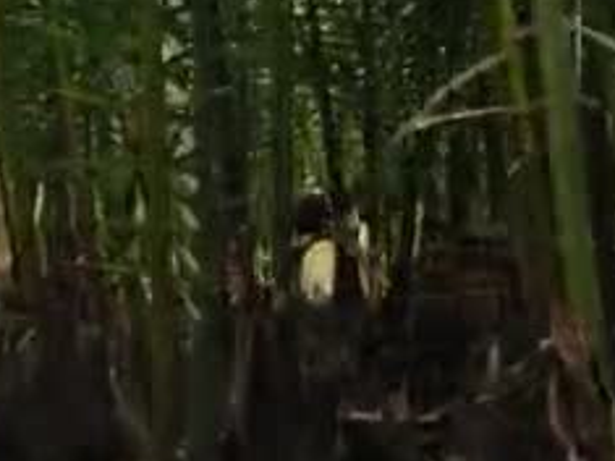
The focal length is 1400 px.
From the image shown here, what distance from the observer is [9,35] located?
4.05 meters

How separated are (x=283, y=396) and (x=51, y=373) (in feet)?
4.06

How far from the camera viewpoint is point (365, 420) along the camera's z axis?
13.6ft

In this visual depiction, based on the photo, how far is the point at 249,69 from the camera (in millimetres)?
3444

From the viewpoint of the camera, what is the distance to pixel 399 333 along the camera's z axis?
457 centimetres

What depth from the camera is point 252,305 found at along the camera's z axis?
3957 millimetres

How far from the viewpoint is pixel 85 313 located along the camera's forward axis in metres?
5.05

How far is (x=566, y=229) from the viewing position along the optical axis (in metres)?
1.65

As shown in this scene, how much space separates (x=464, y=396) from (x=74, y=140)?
2.12 meters

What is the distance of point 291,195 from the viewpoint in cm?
431

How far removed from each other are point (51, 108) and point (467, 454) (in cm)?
244

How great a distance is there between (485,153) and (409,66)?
1.14 ft

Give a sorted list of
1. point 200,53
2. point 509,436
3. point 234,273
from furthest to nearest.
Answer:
1. point 234,273
2. point 509,436
3. point 200,53

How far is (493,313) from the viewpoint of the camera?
13.1ft

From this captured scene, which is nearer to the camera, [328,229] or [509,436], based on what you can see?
[509,436]

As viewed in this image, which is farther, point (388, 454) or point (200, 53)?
point (388, 454)

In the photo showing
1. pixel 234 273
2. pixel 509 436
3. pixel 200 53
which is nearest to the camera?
pixel 200 53

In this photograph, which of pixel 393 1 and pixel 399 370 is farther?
pixel 399 370

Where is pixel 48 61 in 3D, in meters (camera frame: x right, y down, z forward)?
(-0.85, -0.56, 4.55)

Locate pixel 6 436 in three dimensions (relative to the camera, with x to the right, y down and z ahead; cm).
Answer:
(-108, 74, 496)

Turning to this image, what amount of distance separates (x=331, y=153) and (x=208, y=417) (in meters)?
2.14

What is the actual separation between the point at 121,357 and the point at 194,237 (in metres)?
1.90

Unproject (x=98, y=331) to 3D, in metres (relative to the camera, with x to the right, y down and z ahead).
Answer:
(-0.75, 0.36, 4.98)
